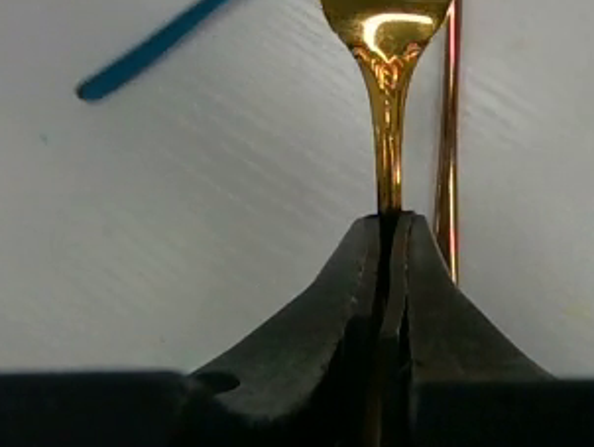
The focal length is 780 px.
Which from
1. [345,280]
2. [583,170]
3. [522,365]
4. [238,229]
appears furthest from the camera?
[238,229]

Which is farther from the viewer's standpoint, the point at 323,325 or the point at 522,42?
the point at 522,42

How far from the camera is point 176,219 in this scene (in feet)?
0.862

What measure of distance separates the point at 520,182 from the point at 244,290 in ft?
0.309

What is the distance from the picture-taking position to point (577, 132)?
23.5cm

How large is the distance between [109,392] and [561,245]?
0.219m

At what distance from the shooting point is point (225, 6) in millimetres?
259

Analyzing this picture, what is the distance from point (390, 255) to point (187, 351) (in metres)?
0.149

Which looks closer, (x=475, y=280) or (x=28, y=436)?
(x=28, y=436)

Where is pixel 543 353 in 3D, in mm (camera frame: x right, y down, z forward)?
(76, 40, 237)

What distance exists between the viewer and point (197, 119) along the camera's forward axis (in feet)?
0.859

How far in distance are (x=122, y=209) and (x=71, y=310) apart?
0.036m

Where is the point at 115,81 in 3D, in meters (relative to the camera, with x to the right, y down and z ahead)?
(-0.060, -0.048, 0.268)

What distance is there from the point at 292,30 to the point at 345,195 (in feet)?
0.188

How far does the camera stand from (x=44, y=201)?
273 millimetres

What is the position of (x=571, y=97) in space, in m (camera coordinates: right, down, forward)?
(0.087, -0.039, 0.235)

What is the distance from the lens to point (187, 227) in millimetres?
262

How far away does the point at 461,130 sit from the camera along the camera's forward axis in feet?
0.797

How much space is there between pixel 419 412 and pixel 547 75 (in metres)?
0.223

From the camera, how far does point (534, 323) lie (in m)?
0.238

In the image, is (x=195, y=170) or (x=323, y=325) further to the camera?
(x=195, y=170)

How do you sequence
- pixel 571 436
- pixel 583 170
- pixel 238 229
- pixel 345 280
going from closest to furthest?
pixel 571 436 < pixel 345 280 < pixel 583 170 < pixel 238 229

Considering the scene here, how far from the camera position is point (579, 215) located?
0.770 feet
